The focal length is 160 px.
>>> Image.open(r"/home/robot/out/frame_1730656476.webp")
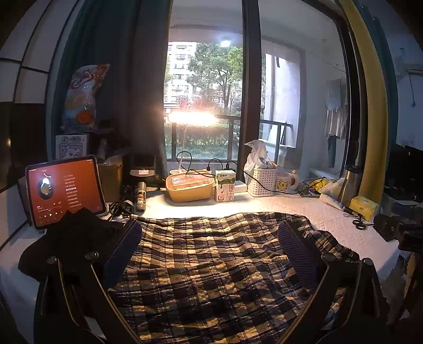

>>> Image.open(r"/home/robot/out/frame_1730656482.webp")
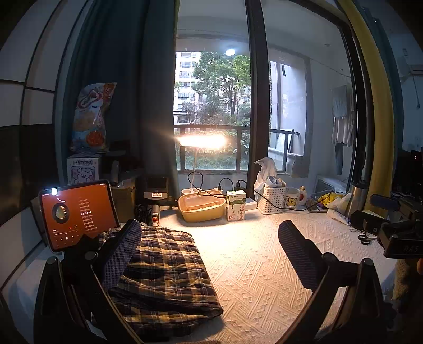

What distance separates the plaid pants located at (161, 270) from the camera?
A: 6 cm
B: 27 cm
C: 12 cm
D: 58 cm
B

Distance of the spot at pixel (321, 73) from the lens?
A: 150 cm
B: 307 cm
A

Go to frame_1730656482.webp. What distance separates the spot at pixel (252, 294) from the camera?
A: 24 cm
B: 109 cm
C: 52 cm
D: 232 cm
A

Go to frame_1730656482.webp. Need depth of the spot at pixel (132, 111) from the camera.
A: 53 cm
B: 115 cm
A

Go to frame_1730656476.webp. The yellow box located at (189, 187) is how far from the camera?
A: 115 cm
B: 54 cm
B

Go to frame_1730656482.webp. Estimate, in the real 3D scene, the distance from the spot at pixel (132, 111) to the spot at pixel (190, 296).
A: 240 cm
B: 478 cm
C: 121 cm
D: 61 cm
D

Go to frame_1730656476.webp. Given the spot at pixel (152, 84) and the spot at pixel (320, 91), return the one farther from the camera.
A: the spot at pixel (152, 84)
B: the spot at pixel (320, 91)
B

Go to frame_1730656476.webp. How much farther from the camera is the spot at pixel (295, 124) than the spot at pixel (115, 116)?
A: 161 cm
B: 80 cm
A

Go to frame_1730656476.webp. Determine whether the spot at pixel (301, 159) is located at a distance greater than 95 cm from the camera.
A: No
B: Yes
B

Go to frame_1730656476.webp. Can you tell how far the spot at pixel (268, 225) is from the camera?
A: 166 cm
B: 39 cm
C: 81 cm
B

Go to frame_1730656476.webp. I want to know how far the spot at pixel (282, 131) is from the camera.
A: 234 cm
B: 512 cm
A

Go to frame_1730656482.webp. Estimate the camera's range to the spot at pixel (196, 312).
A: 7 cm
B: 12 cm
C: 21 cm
C

